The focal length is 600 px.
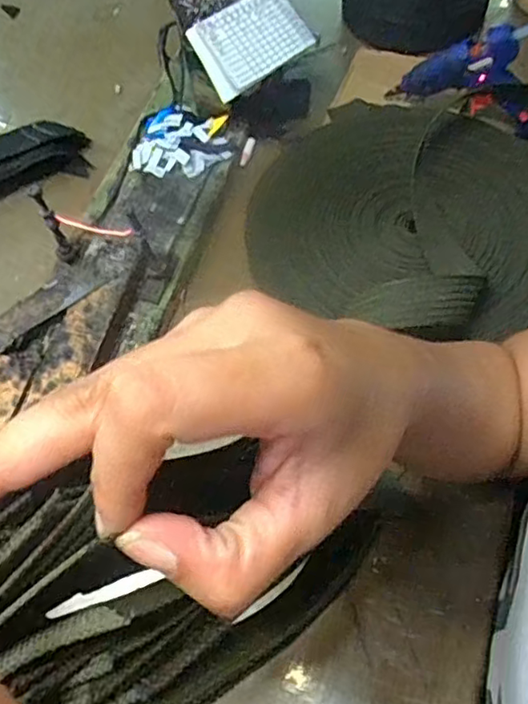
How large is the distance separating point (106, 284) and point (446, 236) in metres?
0.27

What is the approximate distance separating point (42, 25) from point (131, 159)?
294 millimetres

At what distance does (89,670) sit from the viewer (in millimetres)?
137

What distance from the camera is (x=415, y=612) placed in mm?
381

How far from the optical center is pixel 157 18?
25.84 inches

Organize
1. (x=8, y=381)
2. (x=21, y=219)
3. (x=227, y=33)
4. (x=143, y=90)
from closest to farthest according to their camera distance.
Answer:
(x=8, y=381) → (x=227, y=33) → (x=21, y=219) → (x=143, y=90)

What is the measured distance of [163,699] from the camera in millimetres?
141

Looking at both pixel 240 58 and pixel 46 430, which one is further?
pixel 240 58

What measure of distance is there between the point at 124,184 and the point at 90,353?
0.602ft

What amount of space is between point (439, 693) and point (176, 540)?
0.979 feet

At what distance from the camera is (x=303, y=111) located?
60.7 cm

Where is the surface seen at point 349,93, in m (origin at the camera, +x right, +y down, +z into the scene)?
(0.084, -0.254, 0.590)

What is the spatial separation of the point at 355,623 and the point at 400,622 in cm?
2.8

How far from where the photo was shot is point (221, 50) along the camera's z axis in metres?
0.49

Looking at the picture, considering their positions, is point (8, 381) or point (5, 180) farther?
point (5, 180)

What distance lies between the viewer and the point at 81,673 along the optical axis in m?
0.14

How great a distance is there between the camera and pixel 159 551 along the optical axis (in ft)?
0.47

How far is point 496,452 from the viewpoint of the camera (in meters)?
0.33

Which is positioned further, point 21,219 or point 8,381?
point 21,219

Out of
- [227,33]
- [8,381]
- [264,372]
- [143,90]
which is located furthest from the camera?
[143,90]

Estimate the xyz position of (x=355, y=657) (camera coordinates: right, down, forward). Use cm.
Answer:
(5.7, 19.0, 37.5)

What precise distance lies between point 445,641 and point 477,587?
3.9 cm

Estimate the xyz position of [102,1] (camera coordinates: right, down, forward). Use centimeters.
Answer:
(-19.0, -41.1, 70.5)
